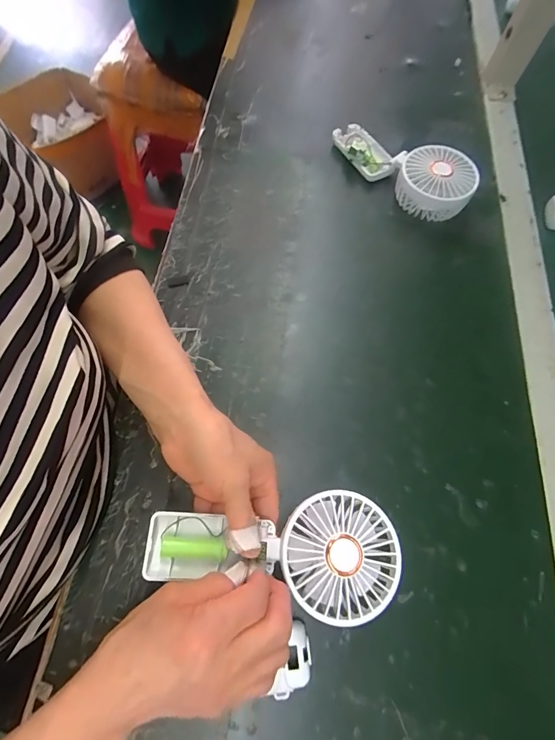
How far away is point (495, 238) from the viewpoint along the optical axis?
43.6 centimetres

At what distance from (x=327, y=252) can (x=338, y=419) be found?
19.4cm

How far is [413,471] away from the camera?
32.6 centimetres

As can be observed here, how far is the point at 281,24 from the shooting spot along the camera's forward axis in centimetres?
64.3

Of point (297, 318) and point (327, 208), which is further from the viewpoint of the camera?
point (327, 208)

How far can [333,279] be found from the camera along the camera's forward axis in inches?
15.50

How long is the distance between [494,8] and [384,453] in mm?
828

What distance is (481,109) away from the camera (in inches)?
20.86

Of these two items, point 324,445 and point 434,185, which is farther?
point 434,185

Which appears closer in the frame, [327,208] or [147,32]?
[327,208]

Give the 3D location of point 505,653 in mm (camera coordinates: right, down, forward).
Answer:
(175, 219, 279)

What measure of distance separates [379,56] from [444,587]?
0.748m

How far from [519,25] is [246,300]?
1.796ft

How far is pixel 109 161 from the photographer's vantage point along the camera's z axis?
105.3cm

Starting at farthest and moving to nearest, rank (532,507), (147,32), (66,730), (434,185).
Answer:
(147,32), (434,185), (532,507), (66,730)

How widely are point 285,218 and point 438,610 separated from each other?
42.0cm

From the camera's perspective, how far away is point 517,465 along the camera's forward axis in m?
0.329

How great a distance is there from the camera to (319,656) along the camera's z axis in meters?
0.270

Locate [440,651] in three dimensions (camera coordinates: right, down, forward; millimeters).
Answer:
(126, 218, 280)

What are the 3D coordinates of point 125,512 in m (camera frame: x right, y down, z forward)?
(-0.128, 0.120, 0.304)

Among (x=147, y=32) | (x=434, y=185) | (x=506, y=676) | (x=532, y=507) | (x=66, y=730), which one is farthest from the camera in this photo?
(x=147, y=32)

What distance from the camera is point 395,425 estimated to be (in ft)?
1.111

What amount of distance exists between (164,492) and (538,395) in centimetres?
36.9
